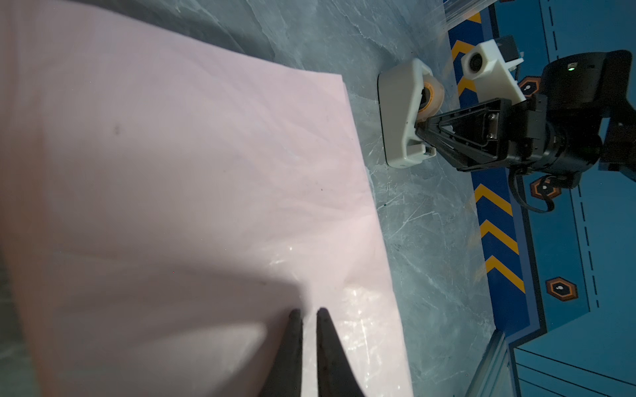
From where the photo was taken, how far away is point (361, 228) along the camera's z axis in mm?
122

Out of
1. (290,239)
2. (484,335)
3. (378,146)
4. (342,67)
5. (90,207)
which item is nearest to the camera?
(90,207)

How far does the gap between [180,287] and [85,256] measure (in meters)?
0.025

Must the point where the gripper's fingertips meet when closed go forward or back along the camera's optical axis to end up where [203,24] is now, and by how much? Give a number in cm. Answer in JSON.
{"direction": "forward", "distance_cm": 6.6}

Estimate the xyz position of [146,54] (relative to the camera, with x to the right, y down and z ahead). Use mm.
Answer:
(-52, -42, 71)

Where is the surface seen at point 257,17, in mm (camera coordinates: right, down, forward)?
(-45, -141, 188)

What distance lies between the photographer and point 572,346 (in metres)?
0.459

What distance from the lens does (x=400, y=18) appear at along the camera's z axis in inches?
14.03

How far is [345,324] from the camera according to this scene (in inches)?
4.23

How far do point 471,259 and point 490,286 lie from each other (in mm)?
178

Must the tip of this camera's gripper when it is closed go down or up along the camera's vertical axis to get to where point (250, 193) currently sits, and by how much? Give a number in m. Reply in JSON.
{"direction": "up", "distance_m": 0.052}

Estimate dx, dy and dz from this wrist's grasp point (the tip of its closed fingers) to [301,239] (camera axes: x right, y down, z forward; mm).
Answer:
(-3, -32, 5)

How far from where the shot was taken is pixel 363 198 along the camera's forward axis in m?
0.126

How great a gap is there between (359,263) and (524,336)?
0.671 m

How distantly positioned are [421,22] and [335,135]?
0.432 metres

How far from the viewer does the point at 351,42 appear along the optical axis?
26.8 centimetres

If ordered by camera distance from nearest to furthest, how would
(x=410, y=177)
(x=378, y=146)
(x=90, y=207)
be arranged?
(x=90, y=207)
(x=378, y=146)
(x=410, y=177)

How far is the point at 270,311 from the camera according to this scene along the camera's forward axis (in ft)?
0.285

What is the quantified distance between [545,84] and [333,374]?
0.396 m

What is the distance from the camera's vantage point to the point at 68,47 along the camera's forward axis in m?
0.061

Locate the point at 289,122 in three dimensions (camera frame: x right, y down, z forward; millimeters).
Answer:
(-10, -31, 103)

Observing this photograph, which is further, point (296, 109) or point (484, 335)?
point (484, 335)

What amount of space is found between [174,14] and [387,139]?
0.238 meters

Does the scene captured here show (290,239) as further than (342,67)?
No

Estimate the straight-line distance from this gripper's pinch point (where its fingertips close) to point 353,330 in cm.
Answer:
2.9

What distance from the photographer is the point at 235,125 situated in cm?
8.6
